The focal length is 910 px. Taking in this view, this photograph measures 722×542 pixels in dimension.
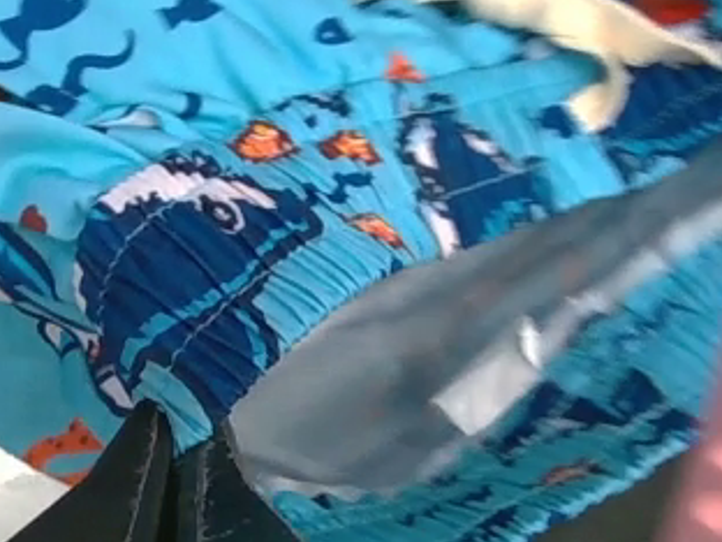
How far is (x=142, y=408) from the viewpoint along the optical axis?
5.23 inches

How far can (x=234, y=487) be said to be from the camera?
0.335 ft

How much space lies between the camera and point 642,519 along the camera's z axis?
0.43 metres

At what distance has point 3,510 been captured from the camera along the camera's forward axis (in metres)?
0.27

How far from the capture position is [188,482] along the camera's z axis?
103 millimetres

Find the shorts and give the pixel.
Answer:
(174, 61)

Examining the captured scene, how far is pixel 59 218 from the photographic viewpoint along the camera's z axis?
0.17m

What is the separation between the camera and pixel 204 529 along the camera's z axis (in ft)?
0.29
